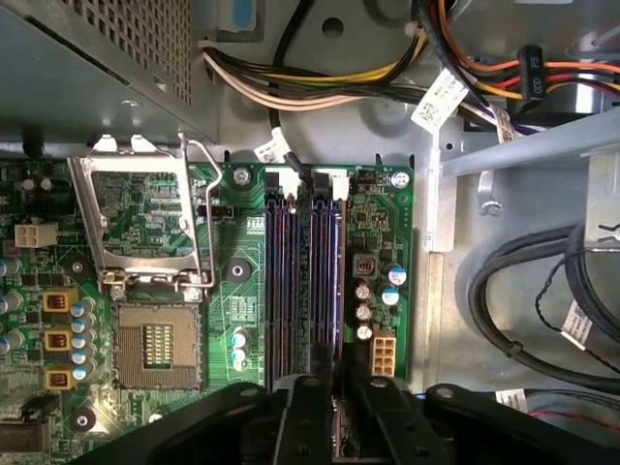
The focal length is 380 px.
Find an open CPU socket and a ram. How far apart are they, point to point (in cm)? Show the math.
Open CPU socket: pixel (160, 348), depth ≈ 18.0 cm
Ram: pixel (337, 281), depth ≈ 15.8 cm
Gap in the image plane ≈ 8.9 cm
Depth gap = 18.0 - 15.8 = 2.2 cm
Distance = √(gap in the image plane² + depth gap²) = √(8.9² + 2.2²) = 9.2 cm
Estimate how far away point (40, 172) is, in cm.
17.3
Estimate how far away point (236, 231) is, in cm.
17.6
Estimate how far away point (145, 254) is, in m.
0.177
